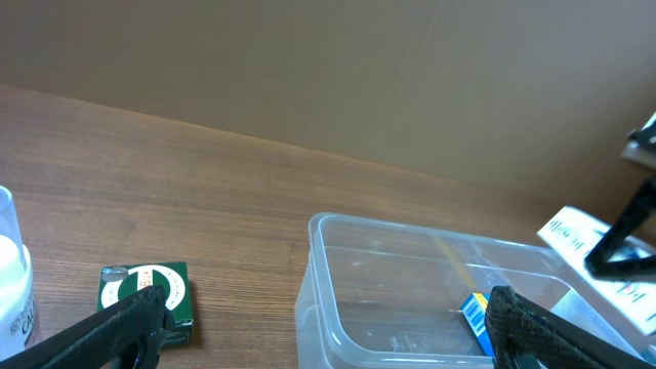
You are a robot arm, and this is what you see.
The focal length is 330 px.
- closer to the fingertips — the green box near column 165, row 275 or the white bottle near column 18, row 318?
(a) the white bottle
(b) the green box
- (a)
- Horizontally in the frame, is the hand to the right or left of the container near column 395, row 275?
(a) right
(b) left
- (b)
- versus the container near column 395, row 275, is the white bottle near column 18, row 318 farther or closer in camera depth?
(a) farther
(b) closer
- (b)
